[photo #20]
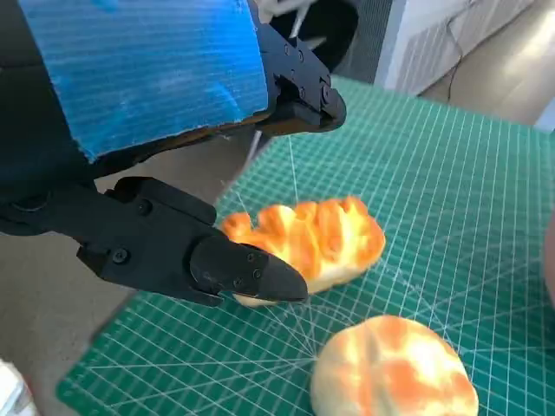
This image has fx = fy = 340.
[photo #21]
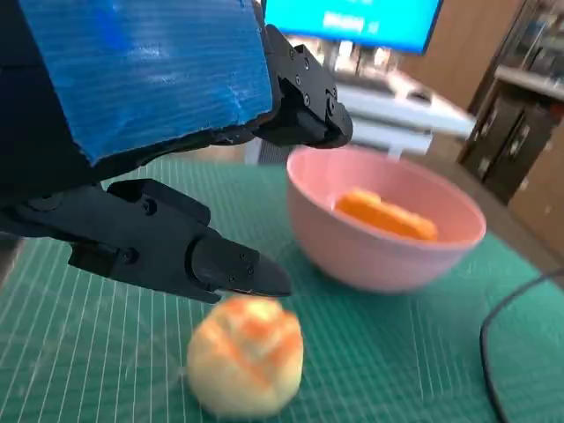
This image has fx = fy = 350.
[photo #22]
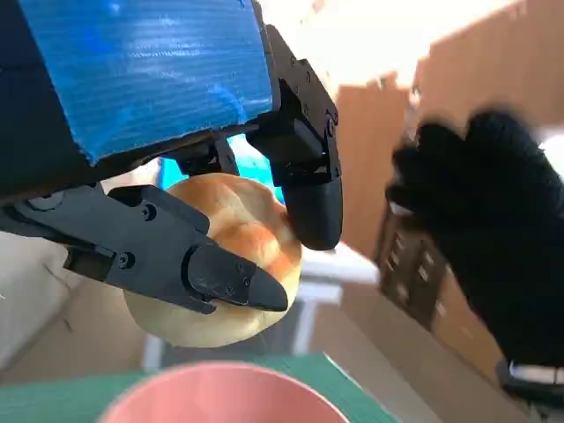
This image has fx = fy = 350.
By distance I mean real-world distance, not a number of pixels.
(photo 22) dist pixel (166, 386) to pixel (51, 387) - 6.7 inches.
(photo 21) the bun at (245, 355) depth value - 7.9 inches.
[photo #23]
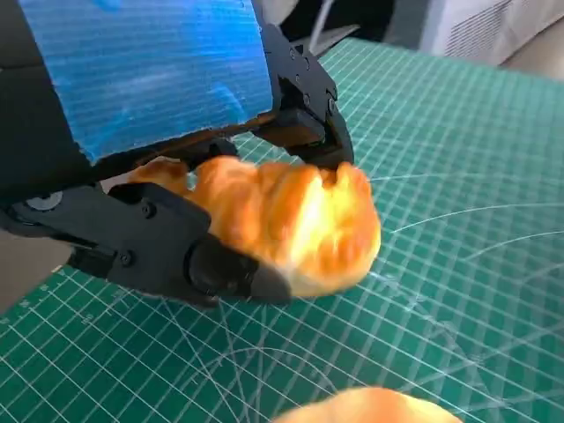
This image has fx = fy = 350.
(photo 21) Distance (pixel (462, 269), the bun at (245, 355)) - 13.0 inches.
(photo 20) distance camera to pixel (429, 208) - 11.7 inches.
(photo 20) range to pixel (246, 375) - 7.8 inches.
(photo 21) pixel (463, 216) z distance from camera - 13.7 inches.
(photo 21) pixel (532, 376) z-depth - 11.8 inches.
